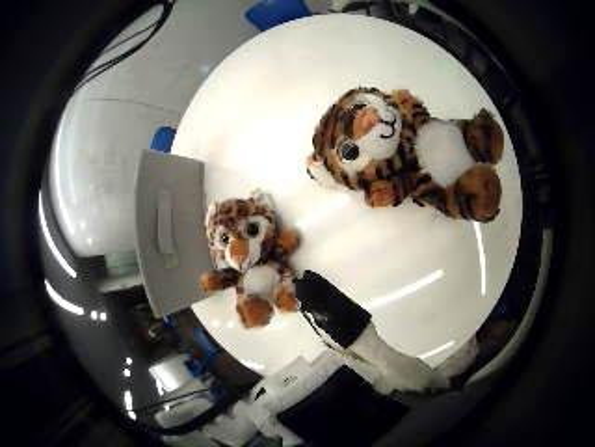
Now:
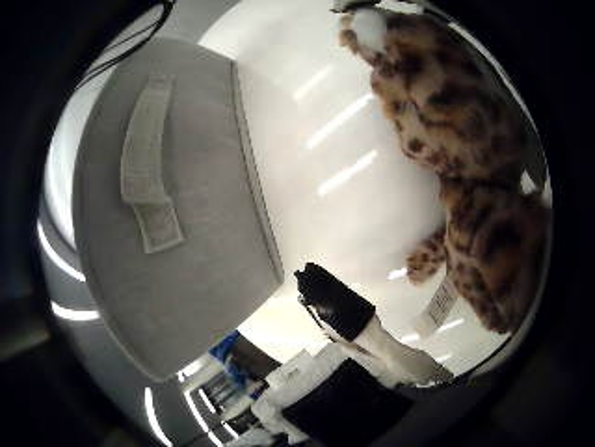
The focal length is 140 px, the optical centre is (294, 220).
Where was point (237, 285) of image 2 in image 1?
[196, 285]
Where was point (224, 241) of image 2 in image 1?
[193, 267]
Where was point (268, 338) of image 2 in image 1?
[221, 331]
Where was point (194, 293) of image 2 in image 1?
[180, 284]
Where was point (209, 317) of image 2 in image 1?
[184, 294]
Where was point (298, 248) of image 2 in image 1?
hidden
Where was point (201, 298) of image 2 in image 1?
[182, 286]
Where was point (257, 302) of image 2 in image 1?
[205, 295]
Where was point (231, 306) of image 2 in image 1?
[193, 292]
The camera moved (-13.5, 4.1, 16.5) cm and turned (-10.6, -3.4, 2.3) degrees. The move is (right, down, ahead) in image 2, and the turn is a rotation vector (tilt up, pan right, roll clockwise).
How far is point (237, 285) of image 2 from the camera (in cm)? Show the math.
In image 1: (196, 285)
Lens distortion: too large to triangulate
Depth ≈ 10.6 cm
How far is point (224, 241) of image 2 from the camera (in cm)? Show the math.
In image 1: (193, 267)
Lens distortion: too large to triangulate
Depth ≈ 10.4 cm
